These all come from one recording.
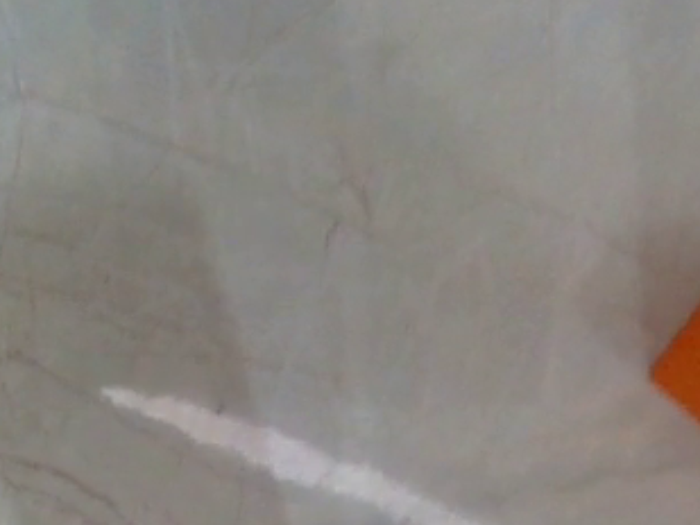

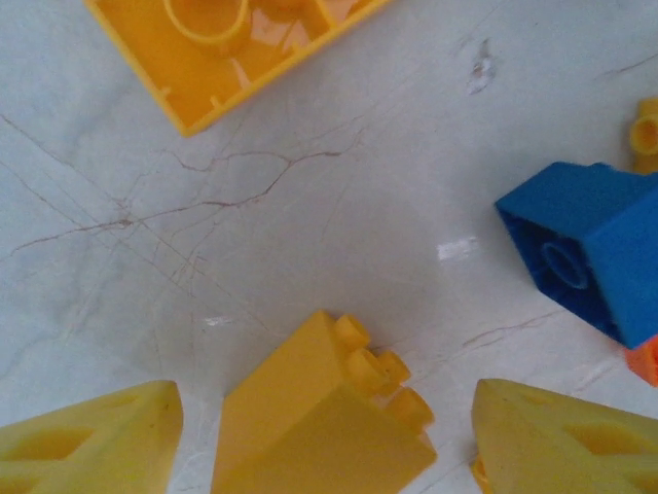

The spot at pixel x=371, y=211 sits 10.0 centimetres from the camera.
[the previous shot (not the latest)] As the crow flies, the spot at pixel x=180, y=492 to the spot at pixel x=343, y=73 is 6.1 centimetres.
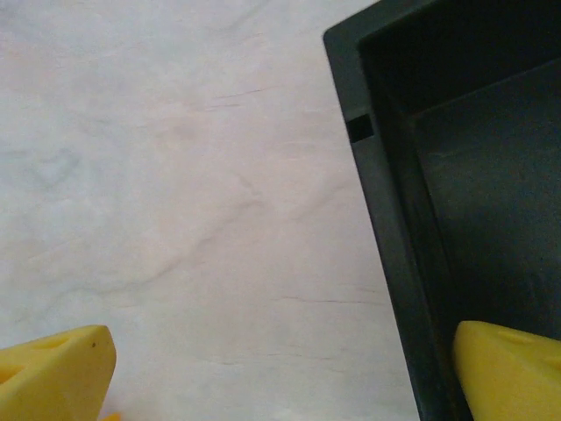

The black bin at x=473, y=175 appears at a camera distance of 15.2 centimetres.
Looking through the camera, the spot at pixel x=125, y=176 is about 27.8 centimetres away.
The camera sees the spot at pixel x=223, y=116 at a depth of 22.9 centimetres.
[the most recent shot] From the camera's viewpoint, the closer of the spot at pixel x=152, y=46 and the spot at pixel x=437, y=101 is the spot at pixel x=437, y=101.
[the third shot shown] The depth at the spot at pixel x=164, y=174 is 25.5 centimetres.
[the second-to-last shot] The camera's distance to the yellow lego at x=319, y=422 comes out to 8.0 centimetres.
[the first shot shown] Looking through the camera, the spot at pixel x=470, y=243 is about 12.0 centimetres away.
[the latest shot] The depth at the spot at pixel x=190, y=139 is 24.3 centimetres.
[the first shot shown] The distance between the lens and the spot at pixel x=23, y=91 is 10.7 centimetres.
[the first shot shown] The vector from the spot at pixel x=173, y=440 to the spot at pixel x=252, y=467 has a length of 1.2 centimetres.
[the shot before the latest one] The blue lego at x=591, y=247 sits 7.6 centimetres from the camera.
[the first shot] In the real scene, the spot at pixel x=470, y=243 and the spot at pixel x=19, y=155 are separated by 5.8 centimetres, point to point.
